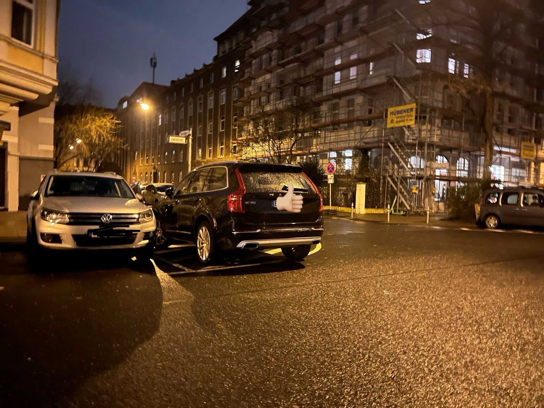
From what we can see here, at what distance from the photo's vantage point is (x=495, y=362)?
3.57m

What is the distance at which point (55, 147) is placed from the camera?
30422 millimetres

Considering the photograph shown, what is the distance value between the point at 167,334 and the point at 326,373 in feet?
5.28

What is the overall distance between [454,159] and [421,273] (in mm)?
25697

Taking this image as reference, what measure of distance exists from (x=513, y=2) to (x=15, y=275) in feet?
117

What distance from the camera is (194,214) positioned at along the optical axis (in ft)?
26.2

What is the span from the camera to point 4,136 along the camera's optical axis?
1734 cm

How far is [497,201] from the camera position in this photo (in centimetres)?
1686

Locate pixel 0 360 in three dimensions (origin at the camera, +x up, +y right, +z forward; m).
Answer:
(-1.24, -2.14, 3.44)

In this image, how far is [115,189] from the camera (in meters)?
8.68

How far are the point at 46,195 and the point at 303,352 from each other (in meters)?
6.04

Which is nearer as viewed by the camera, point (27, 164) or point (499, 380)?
point (499, 380)

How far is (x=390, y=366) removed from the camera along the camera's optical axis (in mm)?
3477

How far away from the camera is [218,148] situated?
166 feet

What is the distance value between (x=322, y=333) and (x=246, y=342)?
0.77m

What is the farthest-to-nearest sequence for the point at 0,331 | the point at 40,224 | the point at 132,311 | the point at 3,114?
1. the point at 3,114
2. the point at 40,224
3. the point at 132,311
4. the point at 0,331

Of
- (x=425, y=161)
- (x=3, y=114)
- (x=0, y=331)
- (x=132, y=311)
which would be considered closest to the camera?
(x=0, y=331)

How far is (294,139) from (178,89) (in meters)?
29.2

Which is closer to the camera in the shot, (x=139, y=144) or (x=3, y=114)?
(x=3, y=114)

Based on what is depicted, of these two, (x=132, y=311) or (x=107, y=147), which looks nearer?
(x=132, y=311)

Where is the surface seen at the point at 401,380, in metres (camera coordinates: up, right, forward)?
(-1.31, 0.96, 3.22)

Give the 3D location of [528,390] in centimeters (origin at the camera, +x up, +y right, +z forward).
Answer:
(-132, 182, 309)

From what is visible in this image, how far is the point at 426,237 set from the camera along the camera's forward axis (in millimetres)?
13070
